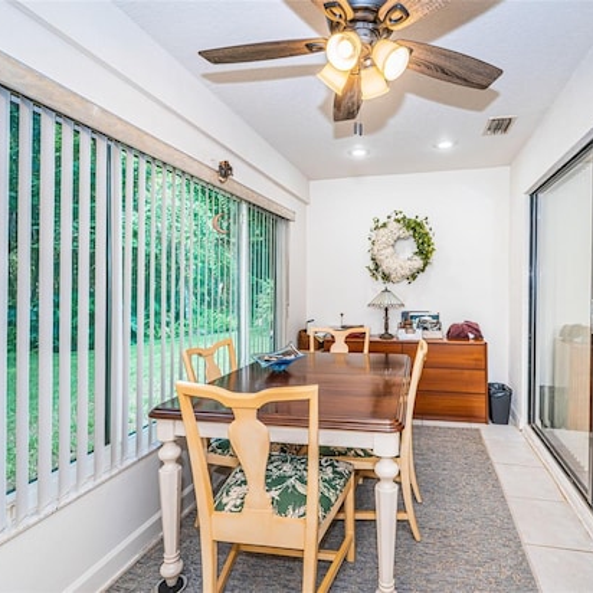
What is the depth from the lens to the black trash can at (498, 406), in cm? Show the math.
Edges: (500, 382), (500, 425)
Physical size across the line of sight ≈ 39.3 cm
Apparent size = 425 − 382 = 43 px
Focal length ≈ 400 px
Depth = focal length × physical size ÷ apparent size = 400 × 39.3 ÷ 43 = 365.6 cm
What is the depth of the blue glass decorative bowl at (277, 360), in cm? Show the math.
Edges: (261, 366), (303, 353)
Physical size across the line of sight ≈ 25.1 cm
Apparent size = √((303 − 261)² + (366 − 353)²) = 44 px
Depth = focal length × physical size ÷ apparent size = 400 × 25.1 ÷ 44 = 228.2 cm
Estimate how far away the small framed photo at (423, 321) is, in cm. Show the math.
Edges: (400, 321), (441, 323)
Physical size across the line of sight ≈ 42.4 cm
Apparent size = √((441 − 400)² + (323 − 321)²) = 41 px
Depth = focal length × physical size ÷ apparent size = 400 × 42.4 ÷ 41 = 413.7 cm
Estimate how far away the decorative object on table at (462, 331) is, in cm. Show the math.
Edges: (446, 333), (482, 333)
Physical size across the line of sight ≈ 35.2 cm
Apparent size = 482 − 446 = 36 px
Depth = focal length × physical size ÷ apparent size = 400 × 35.2 ÷ 36 = 391.1 cm
